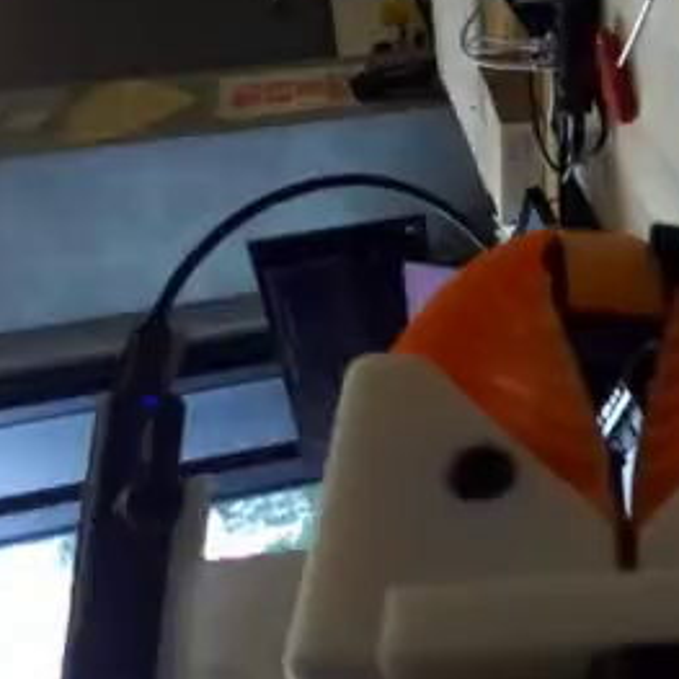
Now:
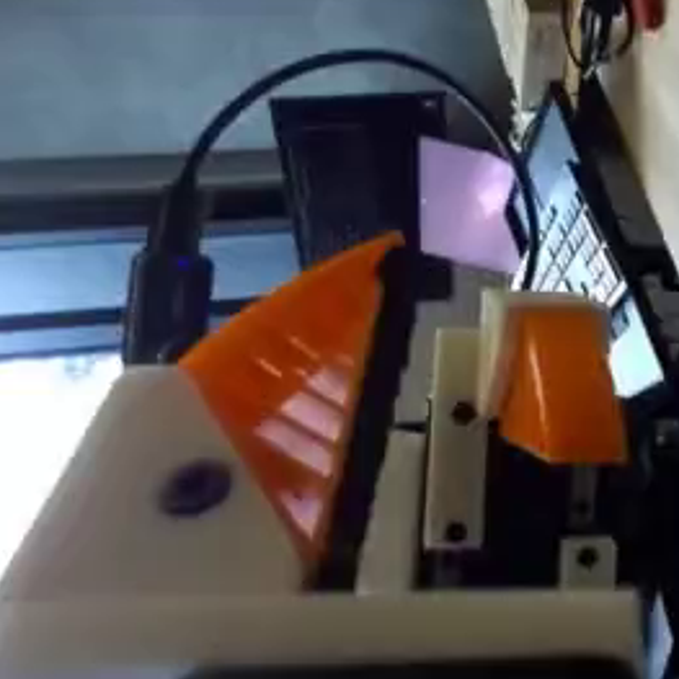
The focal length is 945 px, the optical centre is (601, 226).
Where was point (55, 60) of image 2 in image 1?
[31, 228]
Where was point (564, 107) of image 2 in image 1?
[544, 213]
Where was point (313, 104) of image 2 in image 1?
[292, 241]
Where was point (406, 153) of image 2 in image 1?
[391, 280]
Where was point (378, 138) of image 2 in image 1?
[360, 268]
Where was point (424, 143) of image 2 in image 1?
[408, 267]
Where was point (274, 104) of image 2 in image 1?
[253, 246]
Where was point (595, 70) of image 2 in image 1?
[572, 173]
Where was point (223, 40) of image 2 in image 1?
[199, 189]
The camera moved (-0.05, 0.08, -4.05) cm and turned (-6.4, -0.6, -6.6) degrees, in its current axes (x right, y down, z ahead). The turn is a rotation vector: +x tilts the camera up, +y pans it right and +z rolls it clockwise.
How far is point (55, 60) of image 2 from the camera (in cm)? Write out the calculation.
Same point in image 1: (31, 228)
Lens distortion: small
Without the rotation = (31, 228) rotated by (6.4, 0.6, 6.6) degrees = (48, 57)
Shift in x = 48 - 55 = -7 px, too small to triangulate
Depth ≈ 328.0 cm
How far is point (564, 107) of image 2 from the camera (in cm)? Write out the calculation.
Same point in image 1: (544, 213)
Lens distortion: small
Without the rotation = (544, 213) rotated by (6.4, 0.6, 6.6) degrees = (561, 101)
Shift in y = 101 - 107 = -6 px, too small to triangulate
Depth ≈ 86.1 cm
